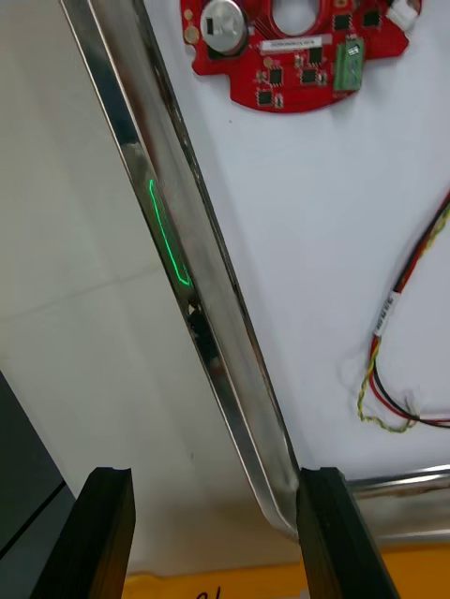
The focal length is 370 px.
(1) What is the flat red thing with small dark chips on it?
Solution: A circuit board.
(2) Of the spot at pixel <69, 152> and the spot at pixel <145, 367>, which is a longer way from the camera?
Solution: The spot at pixel <145, 367>.
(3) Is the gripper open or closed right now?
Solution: It's open.
(4) Estimate the camera's range to the board at <291, 57>. [inches]
Solution: 5.9 inches.
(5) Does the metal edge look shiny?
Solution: Yes, the metal edge has a shiny, reflective surface.
(6) nearer the camera? the spot at pixel <367, 84> or the spot at pixel <135, 242>
Solution: The spot at pixel <367, 84>.
(7) Which is the more distant of the spot at pixel <281, 539> and the spot at pixel <370, 355>?
Solution: The spot at pixel <281, 539>.
